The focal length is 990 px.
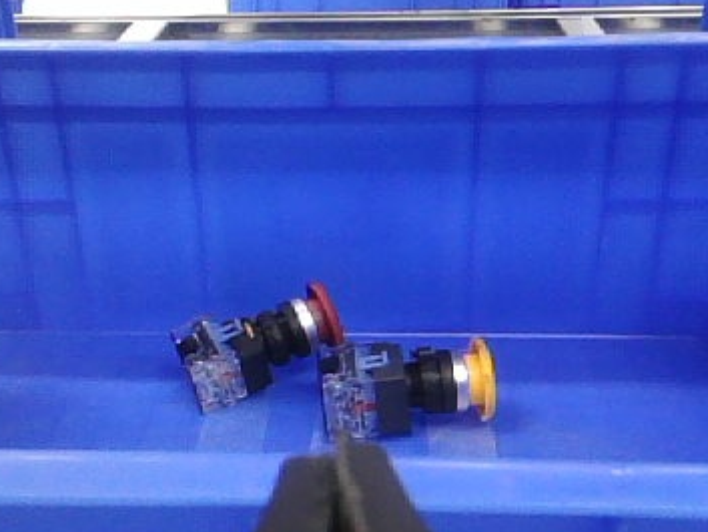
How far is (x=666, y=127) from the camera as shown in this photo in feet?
1.564

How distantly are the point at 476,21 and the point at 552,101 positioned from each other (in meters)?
0.690

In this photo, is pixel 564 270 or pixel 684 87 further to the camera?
pixel 564 270

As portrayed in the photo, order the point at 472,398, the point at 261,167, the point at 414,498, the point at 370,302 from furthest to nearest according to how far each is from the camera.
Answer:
the point at 370,302, the point at 261,167, the point at 472,398, the point at 414,498

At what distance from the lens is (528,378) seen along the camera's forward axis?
499mm

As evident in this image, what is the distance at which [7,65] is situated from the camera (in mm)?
469

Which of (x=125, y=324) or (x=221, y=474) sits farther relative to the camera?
(x=125, y=324)

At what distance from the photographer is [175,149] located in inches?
19.11

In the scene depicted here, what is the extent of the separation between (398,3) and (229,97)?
106.9 cm

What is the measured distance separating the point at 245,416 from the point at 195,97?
15.6 cm

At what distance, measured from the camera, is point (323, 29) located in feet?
3.729

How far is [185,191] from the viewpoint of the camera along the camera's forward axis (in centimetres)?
49.5

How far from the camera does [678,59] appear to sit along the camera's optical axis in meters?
0.462

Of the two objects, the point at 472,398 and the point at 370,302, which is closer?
the point at 472,398

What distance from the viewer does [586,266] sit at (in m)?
0.511

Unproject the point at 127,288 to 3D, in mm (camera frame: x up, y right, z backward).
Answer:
(-12, -121, -522)

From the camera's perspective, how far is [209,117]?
1.566ft

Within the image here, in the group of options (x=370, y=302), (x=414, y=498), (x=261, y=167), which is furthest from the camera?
(x=370, y=302)

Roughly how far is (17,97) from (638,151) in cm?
30.2

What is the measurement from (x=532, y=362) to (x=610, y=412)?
1.97 inches

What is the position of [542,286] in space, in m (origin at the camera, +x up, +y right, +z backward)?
(-0.010, 0.098, -0.516)

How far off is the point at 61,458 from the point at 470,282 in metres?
0.347

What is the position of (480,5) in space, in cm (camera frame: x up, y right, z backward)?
(38.9, 18.8, -148.1)
